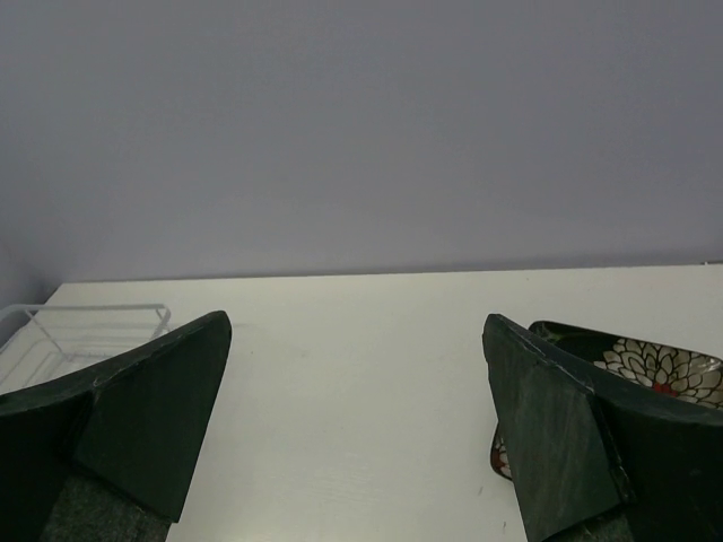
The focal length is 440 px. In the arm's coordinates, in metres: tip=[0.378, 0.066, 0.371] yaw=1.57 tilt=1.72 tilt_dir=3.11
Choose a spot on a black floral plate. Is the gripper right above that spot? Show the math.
Black floral plate: pixel (686, 375)
Spot straight below the gripper: below the picture
Error right in the picture ≈ 0.248 m
Error up in the picture ≈ 0.167 m
Picture right, in the arm's axes = (cos(yaw), sin(yaw)) = (cos(1.57), sin(1.57)) = (0.001, 1.000)
Picture up, in the arm's axes = (-sin(yaw), cos(yaw)) = (-1.000, 0.001)
Move = error right · picture right + error up · picture up = 0.248 · (0.001, 1.000) + 0.167 · (-1.000, 0.001) = (-0.167, 0.248) m
Goal = tip + move = (0.378, 0.066) + (-0.167, 0.248) = (0.211, 0.314) m
Distance to move = √((-0.167)² + 0.248²) = 0.299 m
Lined up (within 0.02 m)? 0.299 ≥ 0.02, so no
